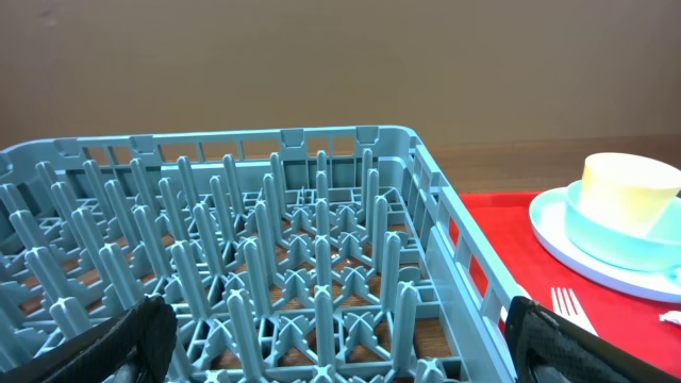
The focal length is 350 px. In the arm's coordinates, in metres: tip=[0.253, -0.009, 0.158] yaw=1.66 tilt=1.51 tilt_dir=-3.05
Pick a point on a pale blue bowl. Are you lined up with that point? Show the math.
Pale blue bowl: pixel (651, 253)
Where the gripper would land, going straight down: below the image
Offset right in the image ≈ 0.283 m
Offset up in the image ≈ 0.178 m
Image right, in the arm's axes = (cos(yaw), sin(yaw)) = (cos(1.66), sin(1.66)) = (-0.089, 0.996)
Image up, in the arm's axes = (-sin(yaw), cos(yaw)) = (-0.996, -0.089)
Move = offset right × image right + offset up × image up = 0.283 × (-0.089, 0.996) + 0.178 × (-0.996, -0.089) = (-0.202, 0.266) m
Target = tip + move = (0.253, -0.009) + (-0.202, 0.266) = (0.051, 0.257) m
Length of the move = √((-0.202)² + 0.266²) = 0.334 m
Lined up (within 0.02 m)? 0.334 ≥ 0.02, so no
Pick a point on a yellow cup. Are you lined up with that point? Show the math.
Yellow cup: pixel (630, 182)
Where the gripper would land, going straight down: below the image
Offset right in the image ≈ 0.263 m
Offset up in the image ≈ 0.209 m
Image right, in the arm's axes = (cos(yaw), sin(yaw)) = (cos(1.66), sin(1.66)) = (-0.089, 0.996)
Image up, in the arm's axes = (-sin(yaw), cos(yaw)) = (-0.996, -0.089)
Move = offset right × image right + offset up × image up = 0.263 × (-0.089, 0.996) + 0.209 × (-0.996, -0.089) = (-0.232, 0.243) m
Target = tip + move = (0.253, -0.009) + (-0.232, 0.243) = (0.021, 0.234) m
Length of the move = √((-0.232)² + 0.243²) = 0.336 m
Lined up (within 0.02 m)? 0.336 ≥ 0.02, so no
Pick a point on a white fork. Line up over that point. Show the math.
White fork: pixel (570, 303)
Where the gripper would land, going straight down: below the image
Offset right in the image ≈ 0.203 m
Offset up in the image ≈ 0.150 m
Image right, in the arm's axes = (cos(yaw), sin(yaw)) = (cos(1.66), sin(1.66)) = (-0.089, 0.996)
Image up, in the arm's axes = (-sin(yaw), cos(yaw)) = (-0.996, -0.089)
Move = offset right × image right + offset up × image up = 0.203 × (-0.089, 0.996) + 0.150 × (-0.996, -0.089) = (-0.167, 0.189) m
Target = tip + move = (0.253, -0.009) + (-0.167, 0.189) = (0.086, 0.180) m
Length of the move = √((-0.167)² + 0.189²) = 0.252 m
Already lined up (within 0.02 m)? 0.252 ≥ 0.02, so no
